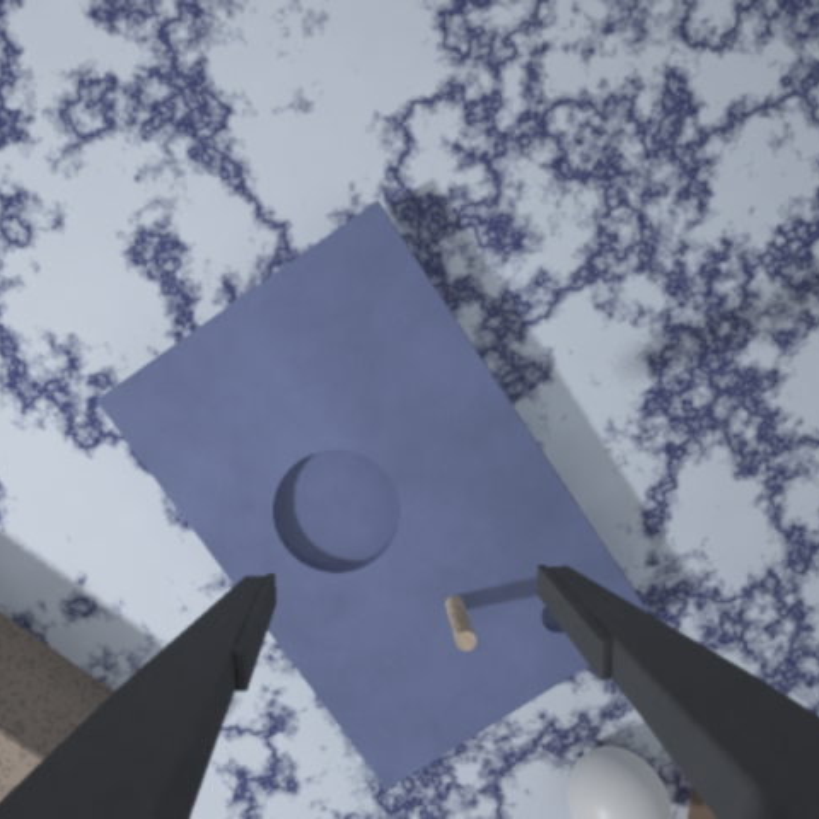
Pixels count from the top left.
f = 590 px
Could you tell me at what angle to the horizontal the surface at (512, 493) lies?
Around 0 deg.
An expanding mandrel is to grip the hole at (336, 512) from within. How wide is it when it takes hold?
Around 0.05 m.
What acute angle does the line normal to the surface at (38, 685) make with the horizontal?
Around 0 deg.
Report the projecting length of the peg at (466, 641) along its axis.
Around 0.03 m.
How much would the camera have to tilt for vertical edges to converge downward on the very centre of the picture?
Around 8 deg.
